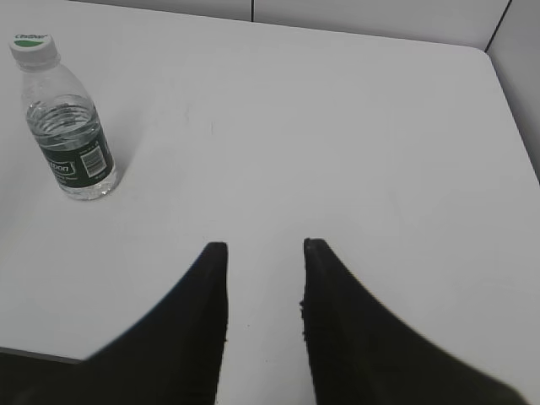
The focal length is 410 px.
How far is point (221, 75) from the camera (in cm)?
58.3
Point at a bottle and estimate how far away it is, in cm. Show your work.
Location: (72, 143)
Endpoints: (29, 35), (95, 199)
Size in pixels = √((95 - 29)² + (199 - 35)²) = 177 px
Physical size ≈ 16.3 cm
Depth = focal length × physical size / size in pixels = 410 × 16.3 / 177 = 37.8 cm
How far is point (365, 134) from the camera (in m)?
0.524
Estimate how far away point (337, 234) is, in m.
0.423
